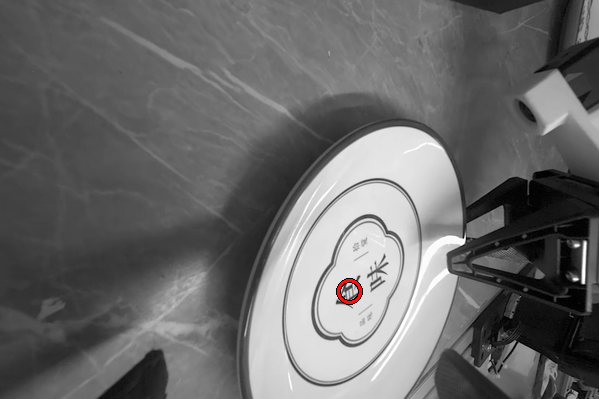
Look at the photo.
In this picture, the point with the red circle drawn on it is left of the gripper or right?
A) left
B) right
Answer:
B)
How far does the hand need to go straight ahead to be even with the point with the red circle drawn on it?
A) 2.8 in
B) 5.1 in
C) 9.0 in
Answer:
A)
